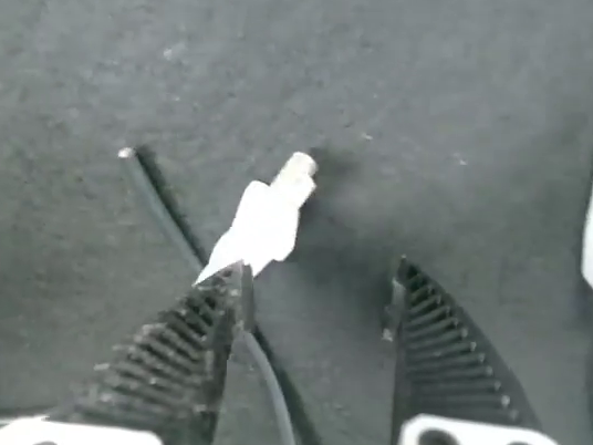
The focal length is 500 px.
Operator: From where this photo was taken, how far away is the spot at pixel 583,199?
Robot: 131 mm
Operator: From where this photo was taken, how far away is the spot at pixel 490,301?
Robot: 144 mm
Operator: From where this photo was taken, how far away is the spot at pixel 518,299?
Robot: 144 mm
Operator: From where this photo was taken, how far away is the spot at pixel 292,102?
Robot: 123 mm
Operator: From where this photo was taken, how far away is the spot at pixel 69,248?
Robot: 140 mm
Operator: From where this photo was taken, how far away is the spot at pixel 418,28?
Robot: 115 mm
